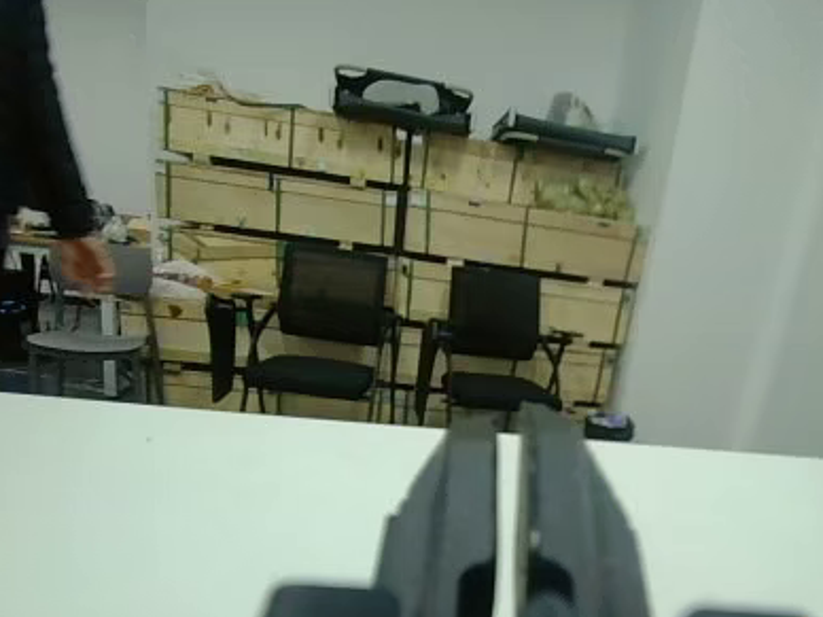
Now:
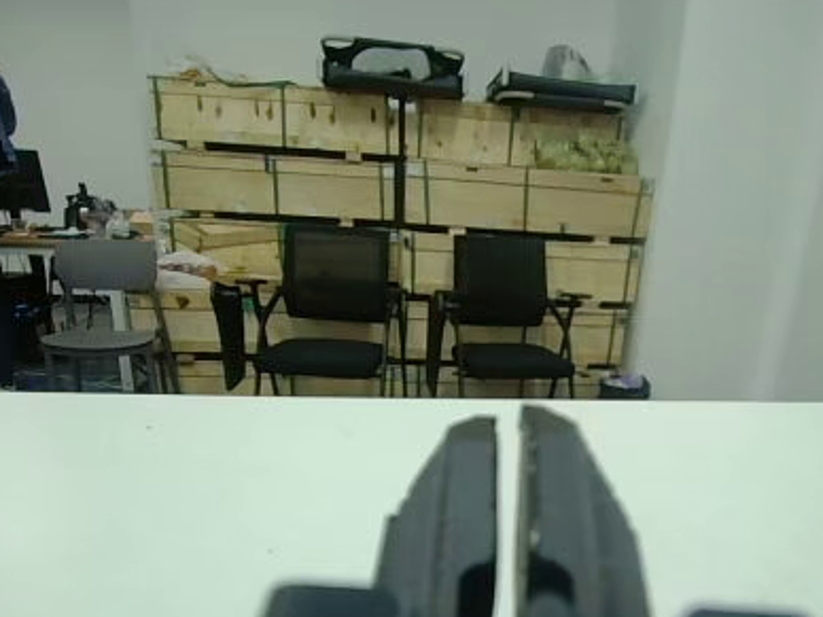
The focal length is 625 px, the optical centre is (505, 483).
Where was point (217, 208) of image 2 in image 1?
[217, 222]
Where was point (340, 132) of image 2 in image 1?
[346, 158]
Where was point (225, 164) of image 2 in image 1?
[230, 179]
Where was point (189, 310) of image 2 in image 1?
[181, 320]
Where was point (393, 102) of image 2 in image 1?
[401, 134]
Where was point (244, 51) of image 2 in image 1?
[257, 72]
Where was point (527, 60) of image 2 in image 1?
[532, 105]
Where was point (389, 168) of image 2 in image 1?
[392, 196]
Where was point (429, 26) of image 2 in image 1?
[441, 64]
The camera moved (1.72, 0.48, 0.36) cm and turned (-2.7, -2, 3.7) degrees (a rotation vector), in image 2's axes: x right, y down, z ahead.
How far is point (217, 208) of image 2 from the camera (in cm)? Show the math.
Match in image 1: (217, 222)
Lens distortion: small
Without the rotation = (217, 222) rotated by (2.7, 2, -3.7) degrees = (220, 210)
Shift in x = 220 - 217 = 3 px, too small to triangulate
Depth ~ 246.7 cm
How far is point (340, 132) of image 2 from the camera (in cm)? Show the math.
Match in image 1: (346, 158)
Lens distortion: small
Without the rotation = (346, 158) rotated by (2.7, 2, -3.7) degrees = (343, 133)
Shift in x = 343 - 340 = 3 px, too small to triangulate
Depth ~ 242.7 cm
